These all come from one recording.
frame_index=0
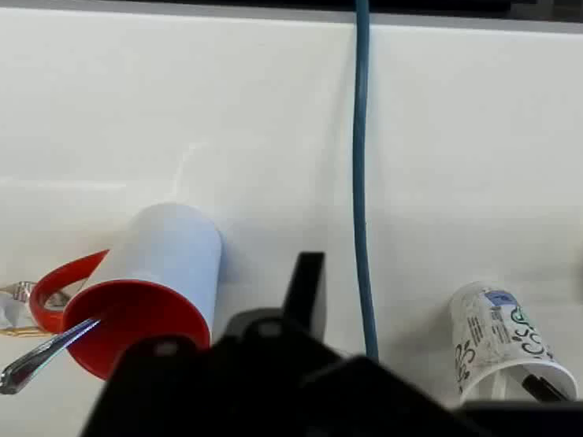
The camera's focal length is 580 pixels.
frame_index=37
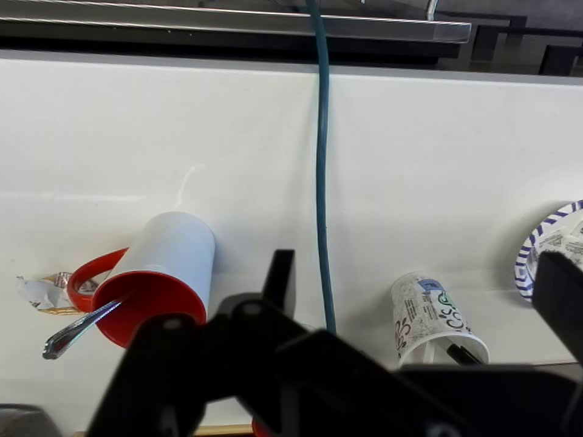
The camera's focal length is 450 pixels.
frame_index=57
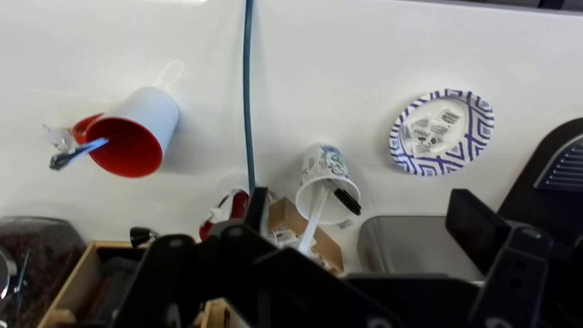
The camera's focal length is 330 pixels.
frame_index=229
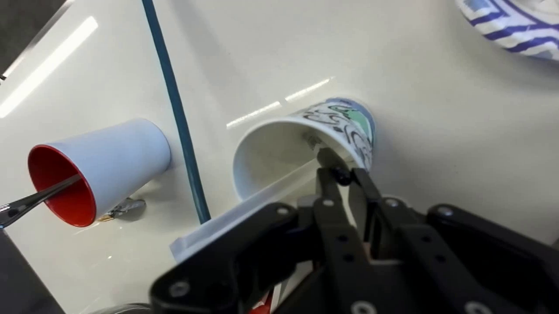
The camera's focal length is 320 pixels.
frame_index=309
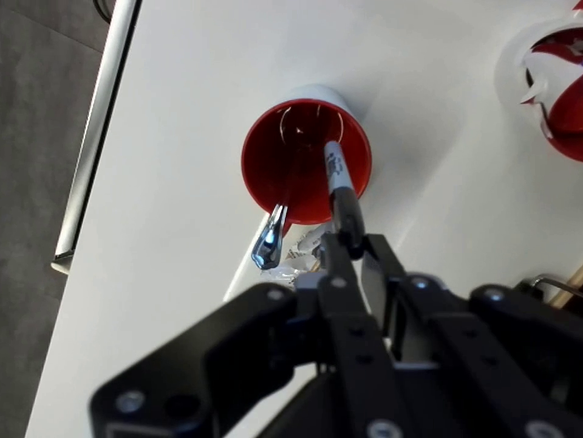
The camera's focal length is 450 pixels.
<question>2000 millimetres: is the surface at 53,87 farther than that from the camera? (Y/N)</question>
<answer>N.</answer>
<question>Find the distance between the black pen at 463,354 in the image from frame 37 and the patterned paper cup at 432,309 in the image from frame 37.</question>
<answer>Straight line: 50 millimetres.</answer>
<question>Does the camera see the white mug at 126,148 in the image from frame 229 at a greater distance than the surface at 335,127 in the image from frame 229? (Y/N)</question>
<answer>Y.</answer>
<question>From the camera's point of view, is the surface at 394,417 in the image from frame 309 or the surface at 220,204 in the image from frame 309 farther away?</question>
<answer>Farther: the surface at 220,204 in the image from frame 309</answer>
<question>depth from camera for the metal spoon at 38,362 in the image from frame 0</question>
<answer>Roughly 367 millimetres from the viewpoint.</answer>
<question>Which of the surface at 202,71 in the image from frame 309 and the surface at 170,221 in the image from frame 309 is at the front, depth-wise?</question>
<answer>That's the surface at 202,71 in the image from frame 309.</answer>
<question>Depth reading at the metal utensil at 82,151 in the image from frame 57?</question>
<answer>Maybe 393 millimetres.</answer>
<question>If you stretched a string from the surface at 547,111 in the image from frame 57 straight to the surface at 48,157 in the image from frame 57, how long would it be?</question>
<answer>My estimate is 801 millimetres.</answer>
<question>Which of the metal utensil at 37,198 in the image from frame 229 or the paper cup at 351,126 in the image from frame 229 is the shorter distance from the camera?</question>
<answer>The paper cup is in front.</answer>
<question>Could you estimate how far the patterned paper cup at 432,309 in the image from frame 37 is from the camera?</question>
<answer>Approximately 433 millimetres.</answer>
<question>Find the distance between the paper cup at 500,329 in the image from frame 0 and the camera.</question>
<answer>Maybe 428 millimetres.</answer>
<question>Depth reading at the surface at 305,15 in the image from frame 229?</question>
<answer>Around 261 millimetres.</answer>
